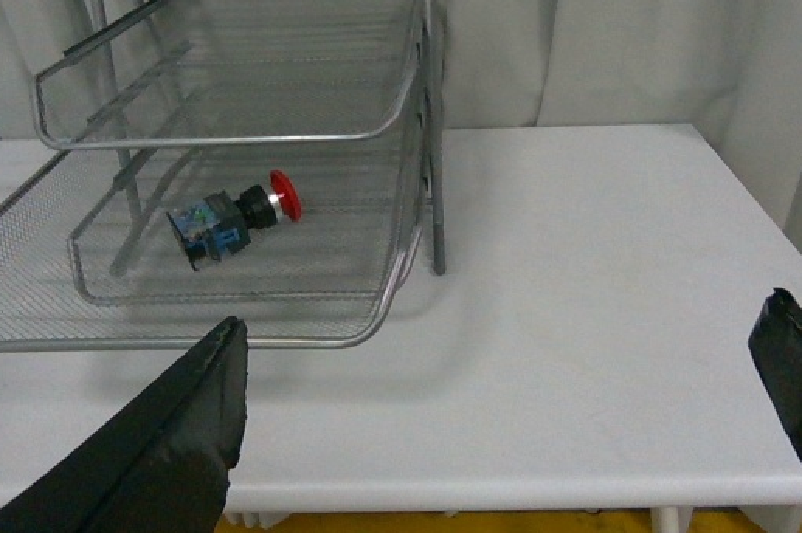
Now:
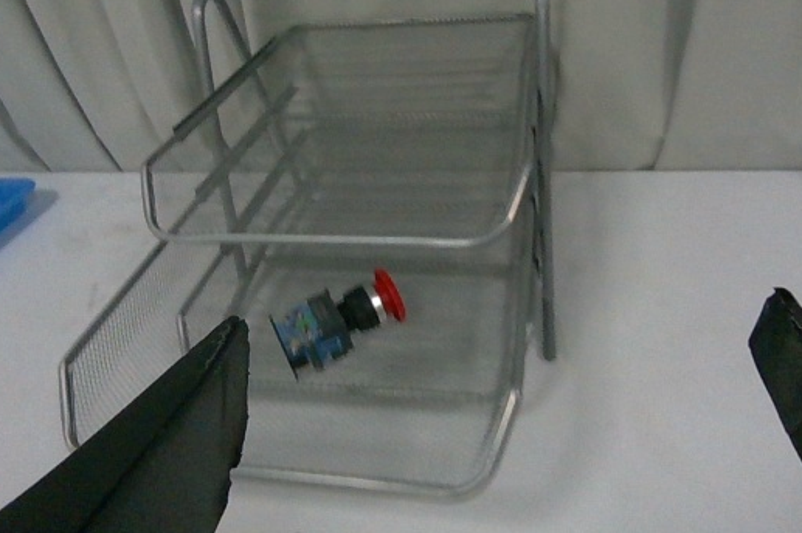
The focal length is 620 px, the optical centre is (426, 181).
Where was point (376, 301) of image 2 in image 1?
[272, 198]
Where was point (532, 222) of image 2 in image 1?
[420, 140]
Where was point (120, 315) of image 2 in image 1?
[7, 221]
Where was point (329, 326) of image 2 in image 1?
[227, 216]
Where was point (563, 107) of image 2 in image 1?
[451, 64]
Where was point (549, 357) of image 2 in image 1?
[440, 271]
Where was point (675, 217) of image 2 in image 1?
[553, 161]
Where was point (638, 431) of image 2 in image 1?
[520, 324]
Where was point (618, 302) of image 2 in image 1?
[502, 228]
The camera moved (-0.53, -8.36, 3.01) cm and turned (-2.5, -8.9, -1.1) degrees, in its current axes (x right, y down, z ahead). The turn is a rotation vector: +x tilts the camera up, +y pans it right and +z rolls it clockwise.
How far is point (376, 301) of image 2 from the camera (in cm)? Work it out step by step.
Same point in image 1: (272, 198)
Lens distortion: small
Corrected for the turn = (272, 198) rotated by (2.5, 8.9, 1.1) degrees = (371, 169)
Shift in y = 169 - 301 = -132 px
Pixels from centre = 169 - 181 = -12 px
Depth = (focal length * move down - pixels from centre * move ahead) / shift = (620 * (-8.36) - (-12) * 3.01) / (-132) = (-5183.2 - (-36.12)) / (-132) = -5147.08 / (-132) = 39.0 cm
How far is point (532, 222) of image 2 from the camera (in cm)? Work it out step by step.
Same point in image 1: (420, 140)
Lens distortion: small
Corrected for the turn = (420, 140) rotated by (2.5, 8.9, 1.1) degrees = (518, 113)
Shift in y = 113 - 222 = -109 px
Pixels from centre = 113 - 181 = -68 px
Depth = (focal length * move down - pixels from centre * move ahead) / shift = (620 * (-8.36) - (-68) * 3.01) / (-109) = (-5183.2 - (-204.68)) / (-109) = -4978.52 / (-109) = 45.7 cm
